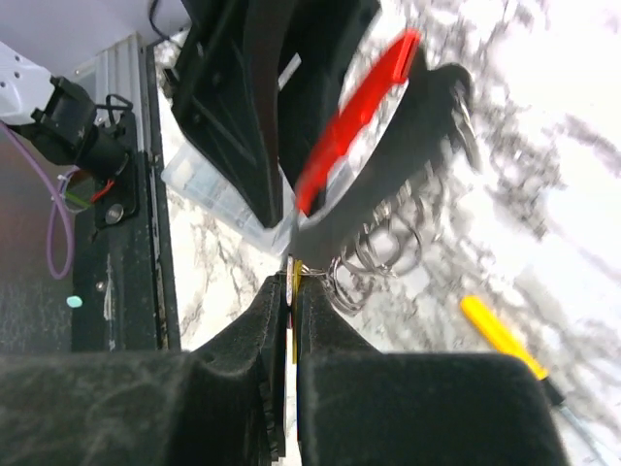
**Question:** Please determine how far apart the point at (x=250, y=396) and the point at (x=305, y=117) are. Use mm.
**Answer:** The Euclidean distance from the point at (x=250, y=396) to the point at (x=305, y=117) measures 186 mm.

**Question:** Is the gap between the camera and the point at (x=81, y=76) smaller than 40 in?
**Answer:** yes

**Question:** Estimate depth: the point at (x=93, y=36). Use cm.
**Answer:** The point at (x=93, y=36) appears at a camera distance of 67.6 cm.

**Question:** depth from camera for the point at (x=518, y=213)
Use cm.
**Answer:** From where the picture was taken, the point at (x=518, y=213) is about 35.0 cm away.

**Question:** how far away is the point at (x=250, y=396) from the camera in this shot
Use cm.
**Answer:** The point at (x=250, y=396) lies at roughly 5.9 cm from the camera.

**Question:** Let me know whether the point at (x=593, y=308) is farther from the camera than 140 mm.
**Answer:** yes

